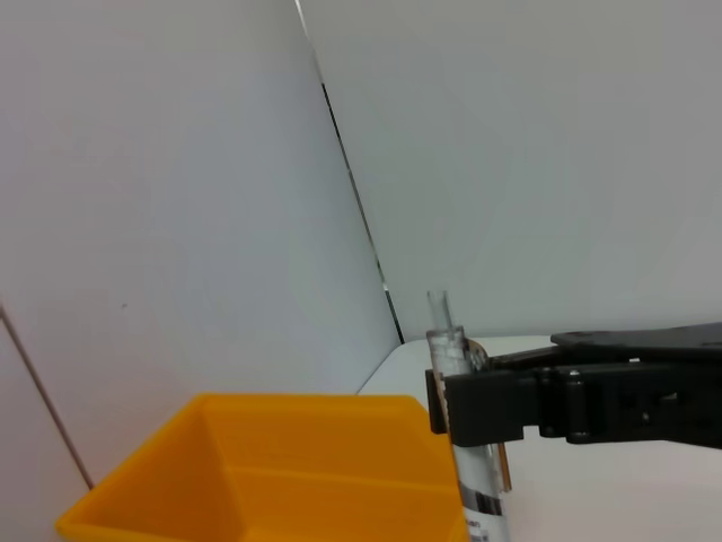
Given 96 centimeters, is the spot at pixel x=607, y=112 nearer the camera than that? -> yes
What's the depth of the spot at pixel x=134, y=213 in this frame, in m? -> 0.467 meters.
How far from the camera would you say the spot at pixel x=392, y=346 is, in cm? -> It's roughly 74.2 centimeters from the lens.
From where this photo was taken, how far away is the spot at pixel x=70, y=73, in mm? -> About 433 millimeters.
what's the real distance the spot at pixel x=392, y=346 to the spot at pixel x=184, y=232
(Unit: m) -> Somewhere around 0.310 meters.
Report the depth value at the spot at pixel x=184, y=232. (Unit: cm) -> Approximately 50.3 centimeters.
